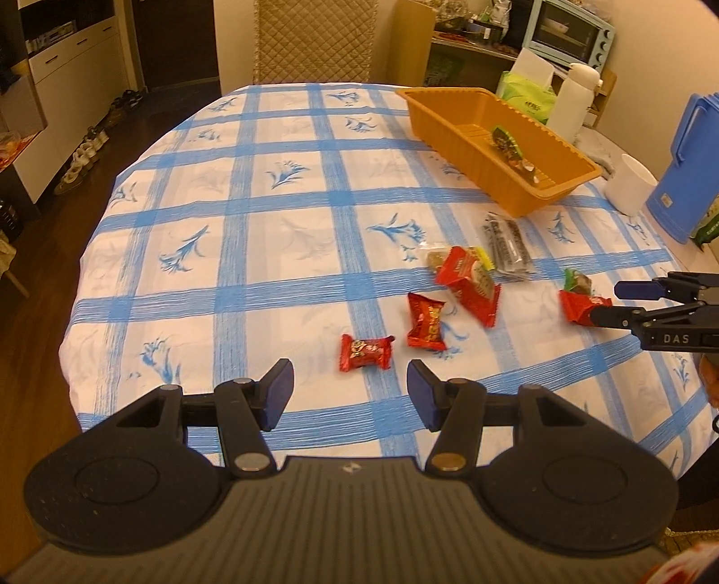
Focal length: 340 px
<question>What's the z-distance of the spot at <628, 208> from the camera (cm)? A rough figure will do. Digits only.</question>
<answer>42</answer>
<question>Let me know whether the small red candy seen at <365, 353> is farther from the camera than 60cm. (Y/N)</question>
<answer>N</answer>
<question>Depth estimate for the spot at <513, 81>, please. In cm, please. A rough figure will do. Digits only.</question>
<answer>56</answer>
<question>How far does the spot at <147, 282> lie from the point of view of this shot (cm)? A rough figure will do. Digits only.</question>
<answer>28</answer>
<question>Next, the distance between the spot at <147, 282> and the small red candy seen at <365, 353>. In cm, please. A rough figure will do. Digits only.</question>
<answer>22</answer>
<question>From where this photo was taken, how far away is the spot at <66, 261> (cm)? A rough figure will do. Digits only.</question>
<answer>119</answer>
